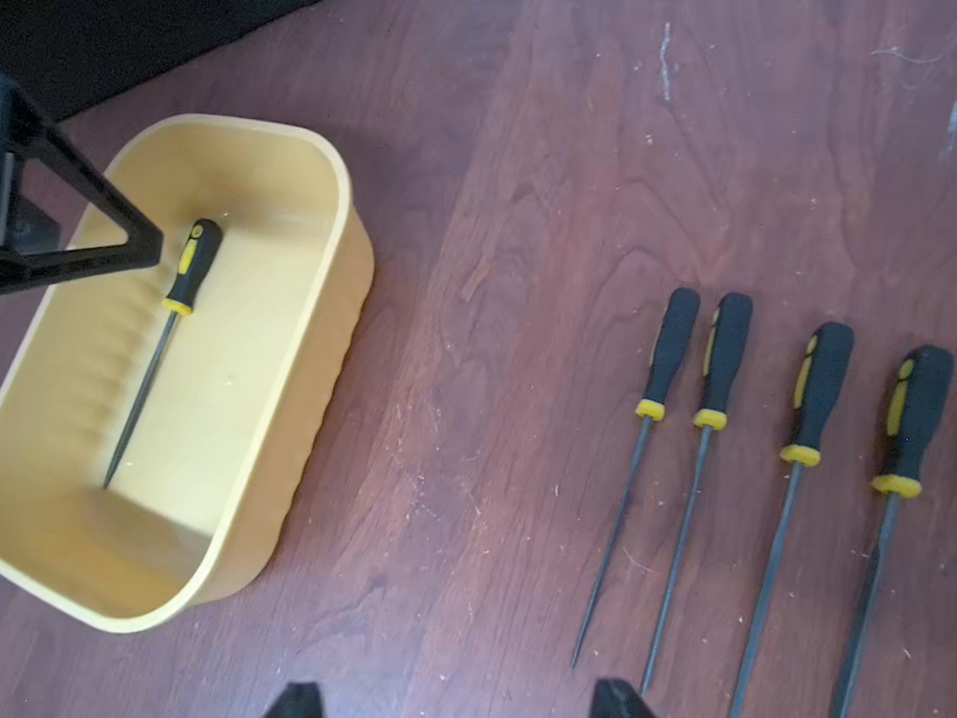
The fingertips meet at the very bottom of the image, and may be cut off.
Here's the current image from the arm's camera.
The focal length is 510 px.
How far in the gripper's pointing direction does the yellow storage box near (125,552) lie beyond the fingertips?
17.1 centimetres

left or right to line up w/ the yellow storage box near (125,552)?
Left

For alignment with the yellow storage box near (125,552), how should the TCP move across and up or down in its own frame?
19.6 centimetres left, then 10.8 centimetres down

